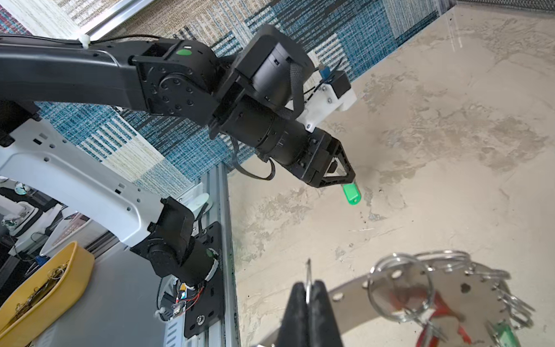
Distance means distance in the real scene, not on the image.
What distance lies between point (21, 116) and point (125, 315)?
0.406m

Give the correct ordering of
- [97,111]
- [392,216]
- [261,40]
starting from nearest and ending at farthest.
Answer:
[261,40] → [392,216] → [97,111]

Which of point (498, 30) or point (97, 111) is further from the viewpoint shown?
point (97, 111)

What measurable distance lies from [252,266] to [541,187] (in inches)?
16.35

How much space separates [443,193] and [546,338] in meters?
0.170

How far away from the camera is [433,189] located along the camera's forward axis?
1.240ft

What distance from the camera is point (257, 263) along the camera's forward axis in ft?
1.618

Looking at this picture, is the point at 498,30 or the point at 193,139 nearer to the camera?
the point at 498,30

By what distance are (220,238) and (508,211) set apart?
18.68 inches

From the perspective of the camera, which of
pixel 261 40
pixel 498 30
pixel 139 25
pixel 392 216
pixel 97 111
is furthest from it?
pixel 97 111

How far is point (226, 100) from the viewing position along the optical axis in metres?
0.306

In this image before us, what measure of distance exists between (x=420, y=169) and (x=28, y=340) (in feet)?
3.012

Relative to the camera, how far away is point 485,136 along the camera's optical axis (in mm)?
374

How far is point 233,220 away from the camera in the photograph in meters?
0.605

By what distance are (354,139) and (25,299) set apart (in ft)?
2.933

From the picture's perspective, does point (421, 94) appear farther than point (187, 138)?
No

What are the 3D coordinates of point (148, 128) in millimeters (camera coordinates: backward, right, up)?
(-725, -310, 108)

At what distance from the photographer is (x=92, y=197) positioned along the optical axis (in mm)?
408

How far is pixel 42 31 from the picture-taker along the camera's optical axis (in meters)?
0.584

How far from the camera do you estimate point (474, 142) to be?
1.246 ft

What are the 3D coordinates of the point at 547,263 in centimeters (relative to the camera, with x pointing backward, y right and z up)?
(-26.0, 26.5, -8.3)

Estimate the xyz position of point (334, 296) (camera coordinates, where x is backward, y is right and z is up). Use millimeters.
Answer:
(-129, 26, -50)

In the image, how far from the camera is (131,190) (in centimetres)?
45.0
